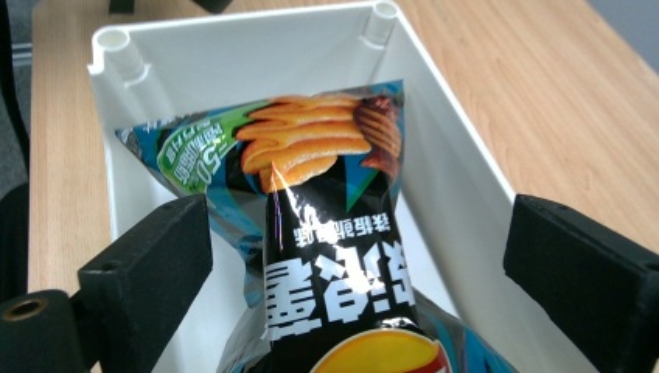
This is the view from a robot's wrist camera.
Looking at this photo, what's the depth of the spot at pixel 120,356?
(a) 113mm
(b) 63mm
Answer: (b)
Looking at this photo, what's the depth of the bag seen at 358,264?
(a) 110mm
(b) 315mm
(c) 186mm
(d) 65mm
Answer: (a)
Looking at this photo, what's the depth of the spot at pixel 555,120?
(a) 1122mm
(b) 480mm
(c) 314mm
(d) 734mm
Answer: (c)
Looking at this photo, what's the depth of the white plastic bin seen at 235,53?
(a) 120mm
(b) 422mm
(c) 792mm
(d) 225mm
Answer: (d)
Looking at this photo, what's the depth of the spot at pixel 505,310?
(a) 104mm
(b) 188mm
Answer: (b)
Looking at this photo, what's the depth of the spot at pixel 204,167?
(a) 246mm
(b) 139mm
(c) 79mm
Answer: (b)
Looking at this photo, what's the depth of the spot at pixel 177,264?
(a) 51mm
(b) 78mm
Answer: (b)
which one closer to camera, the spot at pixel 339,325 or the spot at pixel 146,109?
(a) the spot at pixel 339,325
(b) the spot at pixel 146,109
Answer: (a)
